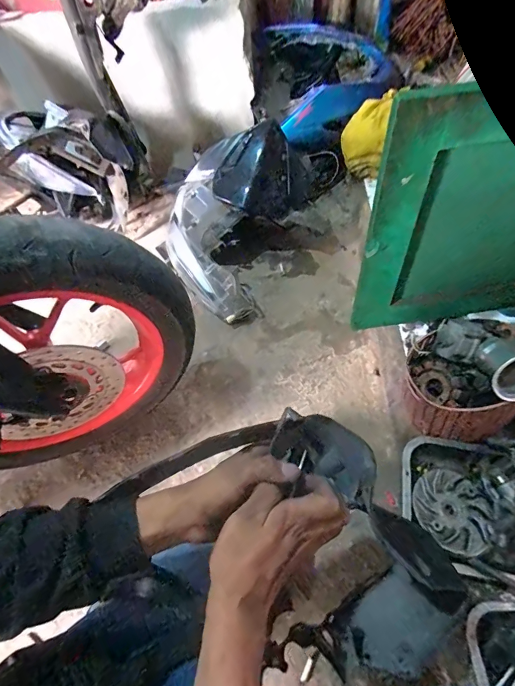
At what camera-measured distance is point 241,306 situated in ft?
3.111

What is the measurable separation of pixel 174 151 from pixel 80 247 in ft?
3.131

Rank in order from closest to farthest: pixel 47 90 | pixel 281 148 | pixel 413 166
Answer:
pixel 413 166, pixel 281 148, pixel 47 90

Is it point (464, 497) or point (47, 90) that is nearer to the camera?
point (464, 497)

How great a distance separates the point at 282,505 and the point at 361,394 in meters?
0.552

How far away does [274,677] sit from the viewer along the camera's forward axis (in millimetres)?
584

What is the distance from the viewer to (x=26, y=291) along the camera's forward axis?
46.5 cm

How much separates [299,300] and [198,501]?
2.430 ft

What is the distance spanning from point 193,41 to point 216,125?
0.227 meters

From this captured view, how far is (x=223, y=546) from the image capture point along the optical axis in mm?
302

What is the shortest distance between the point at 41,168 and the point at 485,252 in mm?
1079

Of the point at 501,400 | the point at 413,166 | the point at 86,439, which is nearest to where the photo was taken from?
the point at 413,166

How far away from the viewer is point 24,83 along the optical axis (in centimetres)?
117.8

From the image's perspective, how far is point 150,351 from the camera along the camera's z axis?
2.290ft

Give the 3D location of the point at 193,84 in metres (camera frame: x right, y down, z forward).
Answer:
(-0.191, -0.780, 1.139)

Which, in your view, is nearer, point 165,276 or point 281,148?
point 165,276

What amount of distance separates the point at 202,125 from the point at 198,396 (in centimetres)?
90.8

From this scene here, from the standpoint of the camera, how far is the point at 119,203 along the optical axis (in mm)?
1107

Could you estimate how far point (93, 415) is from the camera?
0.686m

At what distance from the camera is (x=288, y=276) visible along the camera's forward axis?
42.09 inches

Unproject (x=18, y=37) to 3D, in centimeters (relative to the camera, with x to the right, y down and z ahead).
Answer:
(-67.7, -86.8, 107.3)

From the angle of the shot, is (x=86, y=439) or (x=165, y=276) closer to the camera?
(x=165, y=276)

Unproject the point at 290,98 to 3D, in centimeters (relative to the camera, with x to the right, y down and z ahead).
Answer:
(11.0, -82.5, 127.6)
